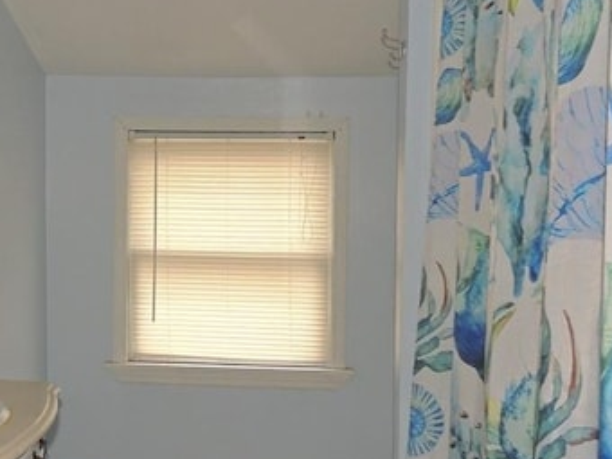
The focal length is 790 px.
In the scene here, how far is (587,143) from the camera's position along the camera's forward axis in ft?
3.84

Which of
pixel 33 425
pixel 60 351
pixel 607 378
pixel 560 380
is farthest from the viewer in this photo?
pixel 60 351

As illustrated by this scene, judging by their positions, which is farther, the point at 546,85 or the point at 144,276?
the point at 144,276

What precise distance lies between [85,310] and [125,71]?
1.10m

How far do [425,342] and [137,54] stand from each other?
1.90m

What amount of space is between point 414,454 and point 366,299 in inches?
56.8

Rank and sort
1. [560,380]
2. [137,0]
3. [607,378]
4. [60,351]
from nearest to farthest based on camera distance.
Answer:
[607,378], [560,380], [137,0], [60,351]

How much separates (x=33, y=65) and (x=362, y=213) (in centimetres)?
158

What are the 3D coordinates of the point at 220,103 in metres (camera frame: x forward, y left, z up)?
(3.49, 0.38, 0.56)

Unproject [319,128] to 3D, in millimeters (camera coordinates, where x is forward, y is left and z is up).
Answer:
(3496, -54, 444)

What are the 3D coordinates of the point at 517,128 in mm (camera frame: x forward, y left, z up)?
(1457, -371, 180)

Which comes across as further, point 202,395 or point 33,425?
point 202,395

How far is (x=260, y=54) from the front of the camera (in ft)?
10.8

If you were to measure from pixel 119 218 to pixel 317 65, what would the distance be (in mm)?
1108

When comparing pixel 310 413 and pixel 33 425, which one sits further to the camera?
pixel 310 413

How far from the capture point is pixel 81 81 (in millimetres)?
3463

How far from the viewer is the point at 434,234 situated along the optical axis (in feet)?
6.78

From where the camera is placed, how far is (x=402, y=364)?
2.37 m

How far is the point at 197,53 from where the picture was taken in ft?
10.7

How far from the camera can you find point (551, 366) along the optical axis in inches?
48.0

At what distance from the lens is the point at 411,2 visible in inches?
90.6

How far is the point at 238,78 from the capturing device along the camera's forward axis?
11.4ft

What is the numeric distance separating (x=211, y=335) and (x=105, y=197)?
2.61 feet
